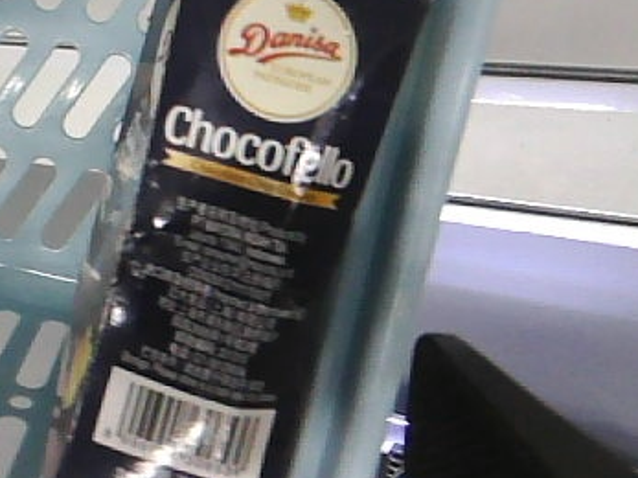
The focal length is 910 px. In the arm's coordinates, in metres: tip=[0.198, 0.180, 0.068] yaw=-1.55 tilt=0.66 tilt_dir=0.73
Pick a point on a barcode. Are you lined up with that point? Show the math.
Barcode: at (181, 427)
Spot straight below the gripper: (282, 386)
Gap right in the picture ~ -0.016 m
Gap up in the picture ~ -0.007 m
Picture right, in the arm's axes = (cos(yaw), sin(yaw)) = (cos(-1.55), sin(-1.55)) = (0.021, -1.000)
Picture up, in the arm's axes = (-sin(yaw), cos(yaw)) = (1.000, 0.021)
Move = gap right * picture right + gap up * picture up = -0.016 * (0.021, -1.000) + (-0.007) * (1.000, 0.021) = (-0.007, 0.016) m
Target = tip + move = (0.198, 0.180) + (-0.007, 0.016) = (0.191, 0.196) m
Distance to move = sqrt((-0.007)**2 + 0.016**2) = 0.017 m
Lined up (within 0.02 m)? 0.017 < 0.02, so yes
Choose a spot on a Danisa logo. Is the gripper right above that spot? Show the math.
Danisa logo: at (287, 45)
Spot straight below the gripper: (282, 386)
Gap right in the picture ~ 0.007 m
Gap up in the picture ~ 0.053 m
Picture right, in the arm's axes = (cos(yaw), sin(yaw)) = (cos(-1.55), sin(-1.55)) = (0.021, -1.000)
Picture up, in the arm's axes = (-sin(yaw), cos(yaw)) = (1.000, 0.021)
Move = gap right * picture right + gap up * picture up = 0.007 * (0.021, -1.000) + 0.053 * (1.000, 0.021) = (0.053, -0.006) m
Target = tip + move = (0.198, 0.180) + (0.053, -0.006) = (0.251, 0.174) m
Distance to move = sqrt(0.053**2 + (-0.006)**2) = 0.053 m
Lined up (within 0.02 m)? 0.053 >= 0.02, so no
